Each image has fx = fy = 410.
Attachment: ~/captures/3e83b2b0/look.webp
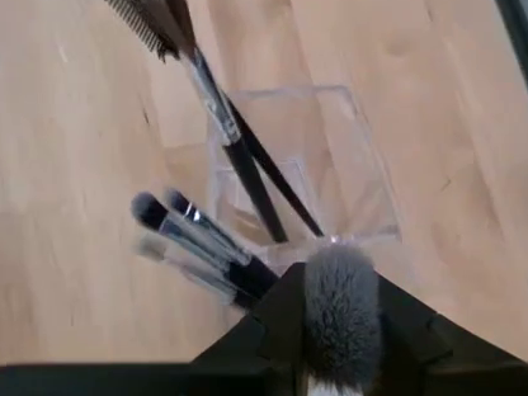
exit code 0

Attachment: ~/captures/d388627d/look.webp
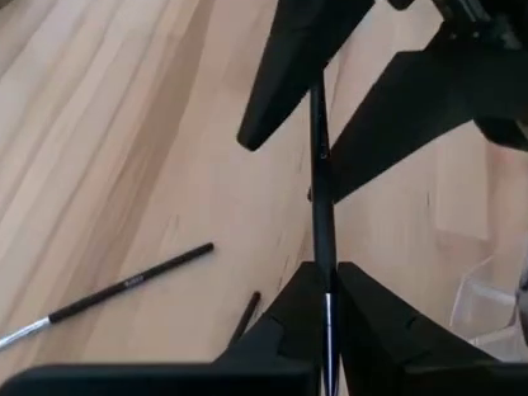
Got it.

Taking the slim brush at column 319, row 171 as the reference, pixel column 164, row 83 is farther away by 0.208 m.
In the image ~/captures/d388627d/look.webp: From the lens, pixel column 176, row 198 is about 0.291 m away.
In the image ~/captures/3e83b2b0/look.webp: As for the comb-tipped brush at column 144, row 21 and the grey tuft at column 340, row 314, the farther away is the comb-tipped brush.
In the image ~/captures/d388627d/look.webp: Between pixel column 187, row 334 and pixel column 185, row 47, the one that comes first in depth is pixel column 187, row 334.
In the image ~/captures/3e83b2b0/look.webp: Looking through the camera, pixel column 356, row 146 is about 0.234 m away.
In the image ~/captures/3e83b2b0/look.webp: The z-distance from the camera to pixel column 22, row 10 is 0.224 m.
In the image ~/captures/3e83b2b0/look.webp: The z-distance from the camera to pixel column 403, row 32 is 0.257 m.
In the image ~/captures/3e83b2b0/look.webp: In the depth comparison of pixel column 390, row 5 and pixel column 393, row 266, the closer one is pixel column 393, row 266.
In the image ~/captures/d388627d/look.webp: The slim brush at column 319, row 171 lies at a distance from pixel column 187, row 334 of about 0.163 m.
